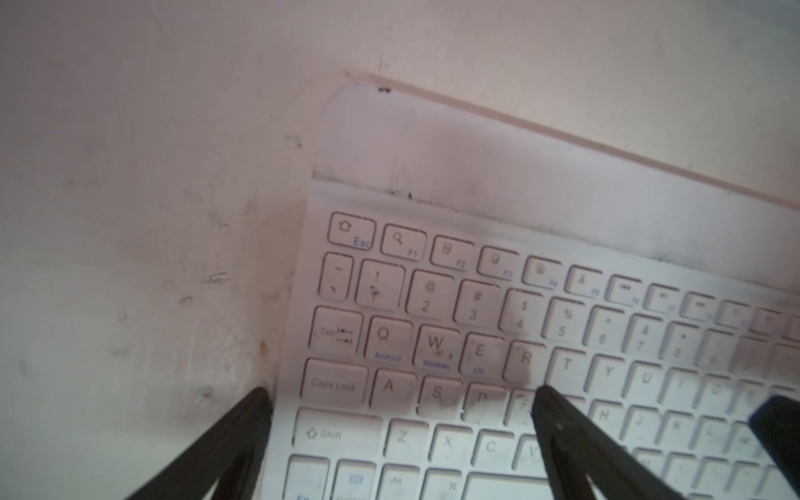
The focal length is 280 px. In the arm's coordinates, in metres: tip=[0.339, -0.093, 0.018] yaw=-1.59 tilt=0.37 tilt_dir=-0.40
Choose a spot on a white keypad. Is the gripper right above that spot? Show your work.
White keypad: pixel (501, 263)
Going straight down, the gripper lands at: (398, 392)
Error right in the picture ~ 0.036 m
Error up in the picture ~ 0.044 m
Picture right, in the arm's axes = (cos(yaw), sin(yaw)) = (cos(-1.59), sin(-1.59)) = (-0.019, -1.000)
Picture up, in the arm's axes = (-sin(yaw), cos(yaw)) = (1.000, -0.019)
Move = error right * picture right + error up * picture up = 0.036 * (-0.019, -1.000) + 0.044 * (1.000, -0.019) = (0.043, -0.037) m
Target = tip + move = (0.339, -0.093) + (0.043, -0.037) = (0.382, -0.130) m
Length of the move = sqrt(0.043**2 + (-0.037)**2) = 0.057 m
Lined up (within 0.02 m)? 0.057 >= 0.02, so no
